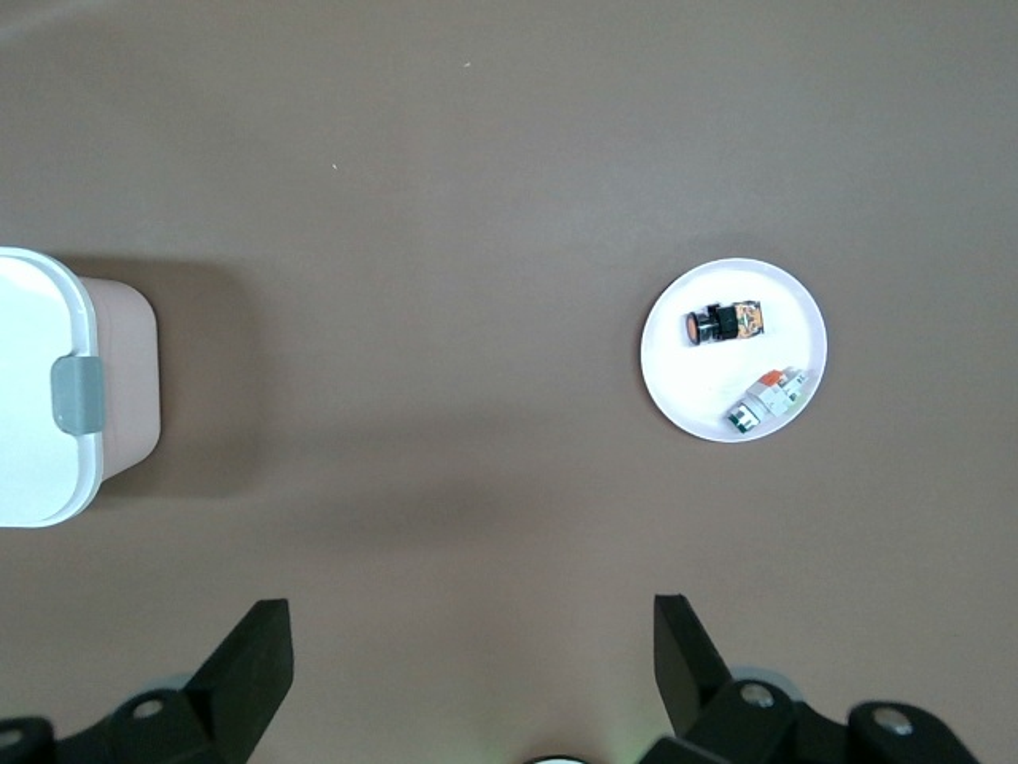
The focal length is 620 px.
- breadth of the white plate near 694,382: 18.5 centimetres
